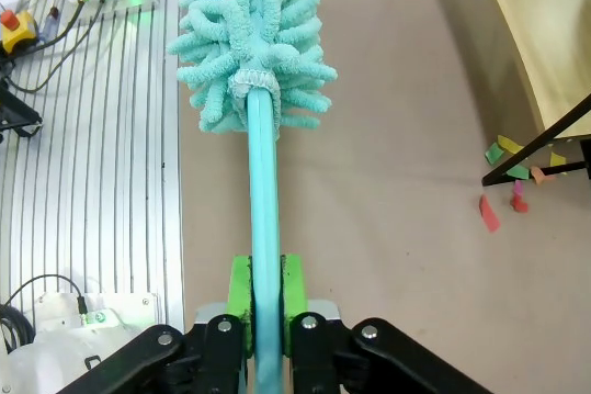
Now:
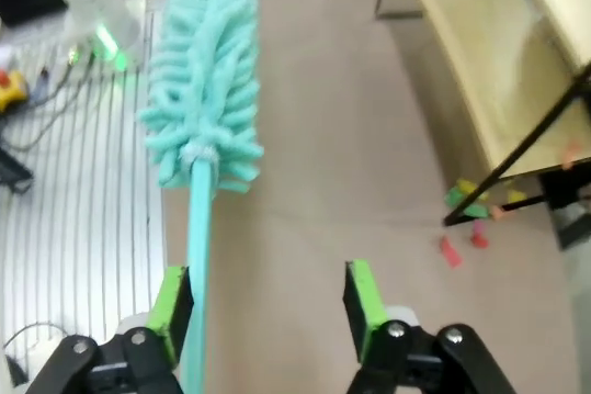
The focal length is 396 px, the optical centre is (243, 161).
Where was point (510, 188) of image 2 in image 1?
[552, 151]
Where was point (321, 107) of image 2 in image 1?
[354, 47]
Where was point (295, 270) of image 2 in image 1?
[322, 225]
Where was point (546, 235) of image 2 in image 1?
[586, 205]
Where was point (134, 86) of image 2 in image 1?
[149, 22]
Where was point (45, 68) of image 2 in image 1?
[54, 7]
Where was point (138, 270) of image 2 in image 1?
[152, 219]
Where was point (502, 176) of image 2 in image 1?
[557, 137]
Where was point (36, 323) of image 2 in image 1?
[44, 274]
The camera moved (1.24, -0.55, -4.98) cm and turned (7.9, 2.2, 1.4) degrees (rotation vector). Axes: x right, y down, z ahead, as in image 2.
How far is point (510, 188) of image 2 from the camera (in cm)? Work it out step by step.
Same point in image 1: (552, 151)
Lens distortion: too large to triangulate
Estimated depth: about 51.8 cm
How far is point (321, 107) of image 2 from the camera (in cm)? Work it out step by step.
Same point in image 1: (354, 47)
Lens distortion: too large to triangulate
Estimated depth: about 61.2 cm
